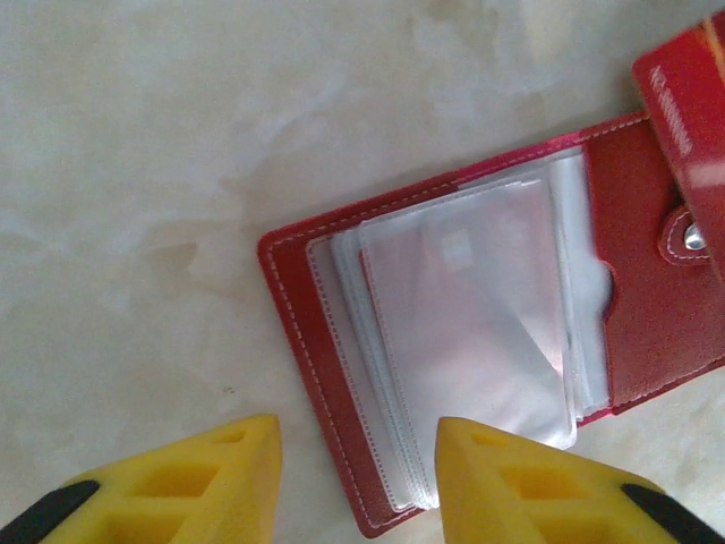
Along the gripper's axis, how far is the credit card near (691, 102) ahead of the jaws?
~6.3 centimetres.
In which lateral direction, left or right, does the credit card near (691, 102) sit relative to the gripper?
Right.
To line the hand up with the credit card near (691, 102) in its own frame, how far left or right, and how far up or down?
Right: 9.3 centimetres, then up: 6.1 centimetres.
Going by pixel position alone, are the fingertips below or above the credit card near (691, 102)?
Below.
